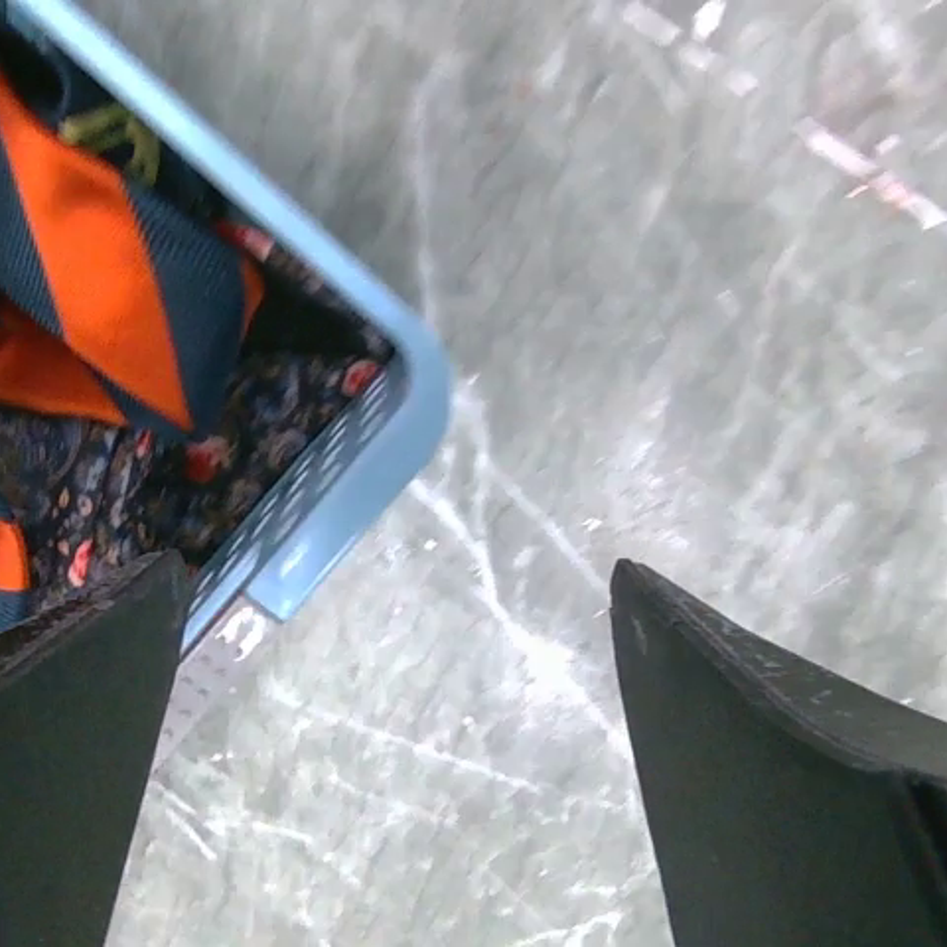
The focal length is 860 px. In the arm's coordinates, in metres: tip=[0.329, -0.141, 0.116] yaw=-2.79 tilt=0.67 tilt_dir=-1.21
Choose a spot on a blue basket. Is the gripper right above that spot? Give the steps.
Blue basket: at (367, 454)
Where the gripper would land: (413, 459)
Gap right in the picture: about -0.007 m
Gap up in the picture: about 0.018 m
Picture right, in the arm's axes = (cos(yaw), sin(yaw)) = (cos(-2.79), sin(-2.79)) = (-0.939, -0.344)
Picture up, in the arm's axes = (-sin(yaw), cos(yaw)) = (0.344, -0.939)
Move = gap right * picture right + gap up * picture up = -0.007 * (-0.939, -0.344) + 0.018 * (0.344, -0.939) = (0.013, -0.014) m
New position = tip + move = (0.329, -0.141) + (0.013, -0.014) = (0.342, -0.155) m
Distance to move = sqrt(0.013^2 + (-0.014)^2) = 0.019 m
Lined up (within 0.02 m)? 0.019 < 0.02, so yes
